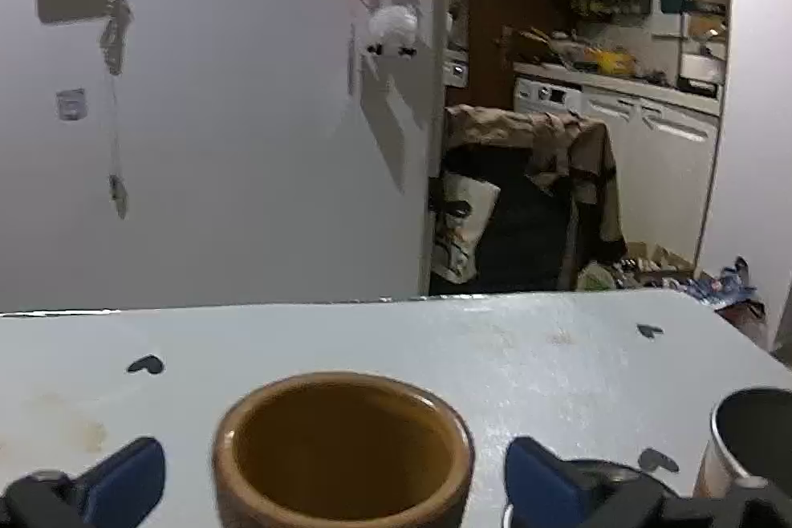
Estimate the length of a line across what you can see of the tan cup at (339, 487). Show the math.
Actual size ~ 6.4 cm
Opposite edges: (216, 487), (468, 489)
Size in pixels = sqrt((468 - 216)**2 + (489 - 487)**2) = 252 px
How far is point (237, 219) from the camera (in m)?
1.092
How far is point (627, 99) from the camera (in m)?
2.020
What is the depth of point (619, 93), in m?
2.071
